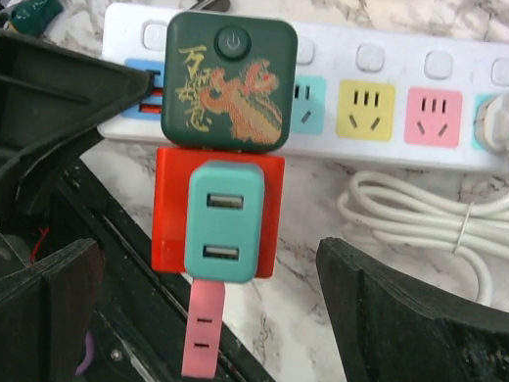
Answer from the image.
Operator: Pushed sideways the long way to the frame's border, which border does the white power strip at column 369, row 107 hit, left or right?
[1] right
[2] left
Robot: [2] left
Operator: Using a depth slice that isolates whichever of the white plug at column 505, row 121 and the teal USB adapter at column 224, row 219 is nearer, would the slice exclude the teal USB adapter at column 224, row 219?
[1] yes
[2] no
Robot: [2] no
Operator: From the camera's view, which side of the white plug at column 505, row 121 faces away from the red cube at column 169, row 214, right or left, so a sideways reach there won't hit the red cube at column 169, row 214?
[1] left
[2] right
Robot: [2] right
Operator: Which direction, right or left as seen by the camera, moves the white power strip at column 369, row 107 horizontally farther from the red cube at column 169, row 214?
[1] left
[2] right
Robot: [2] right
Operator: If this were one lens of a stereo pair, which would show the larger disparity between left and right images: the teal USB adapter at column 224, row 219 or the white plug at column 505, row 121?
[1] the teal USB adapter
[2] the white plug
Robot: [1] the teal USB adapter
